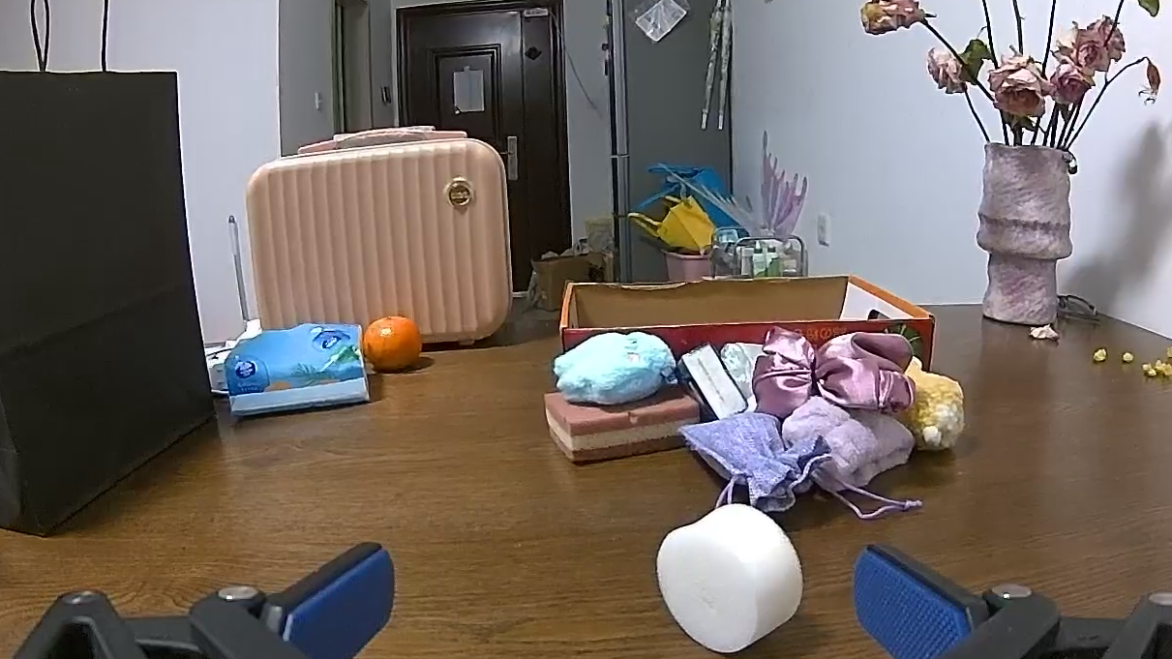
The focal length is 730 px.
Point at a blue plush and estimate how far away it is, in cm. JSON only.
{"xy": [616, 366], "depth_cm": 51.0}
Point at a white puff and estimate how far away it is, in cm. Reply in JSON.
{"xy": [730, 579], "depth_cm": 28.7}
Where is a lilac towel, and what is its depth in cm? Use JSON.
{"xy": [858, 446], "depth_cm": 42.1}
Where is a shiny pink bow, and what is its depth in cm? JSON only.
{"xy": [829, 378], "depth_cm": 44.4}
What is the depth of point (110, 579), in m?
0.339
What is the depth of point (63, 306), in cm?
40.4
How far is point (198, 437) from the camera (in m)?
0.558
